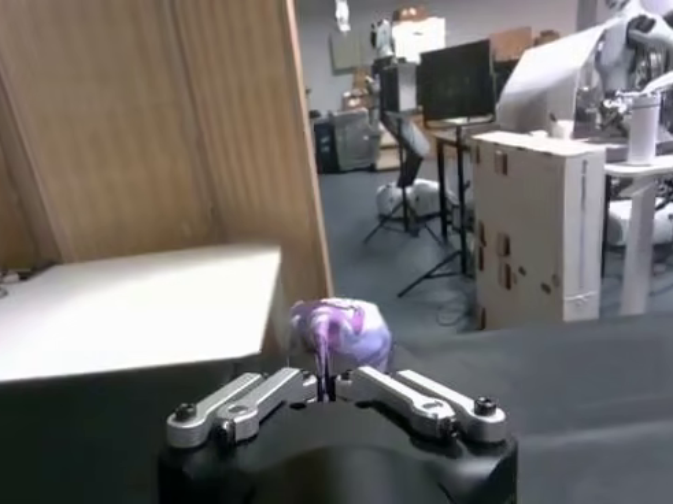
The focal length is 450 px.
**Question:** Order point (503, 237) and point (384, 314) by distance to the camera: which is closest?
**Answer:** Between point (384, 314) and point (503, 237), the nearer to the camera turns out to be point (503, 237).

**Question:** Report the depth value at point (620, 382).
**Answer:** Point (620, 382) appears at a camera distance of 0.53 m.

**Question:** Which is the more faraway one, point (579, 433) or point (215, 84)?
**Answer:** Of point (579, 433) and point (215, 84), the more distant from the viewpoint is point (215, 84).

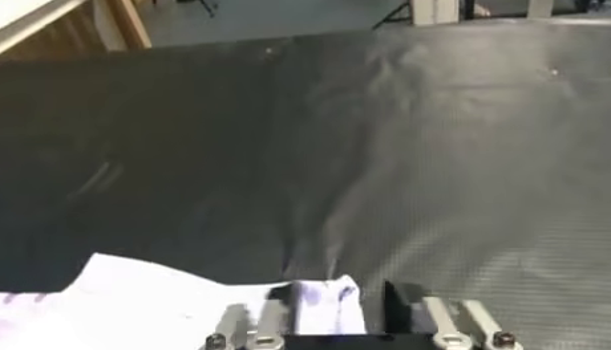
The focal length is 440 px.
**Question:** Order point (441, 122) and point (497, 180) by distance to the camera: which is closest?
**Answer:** Between point (497, 180) and point (441, 122), the nearer to the camera turns out to be point (497, 180).

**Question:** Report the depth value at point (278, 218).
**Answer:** Point (278, 218) appears at a camera distance of 0.29 m.

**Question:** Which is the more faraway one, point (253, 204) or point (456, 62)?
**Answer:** Of point (253, 204) and point (456, 62), the more distant from the viewpoint is point (456, 62).

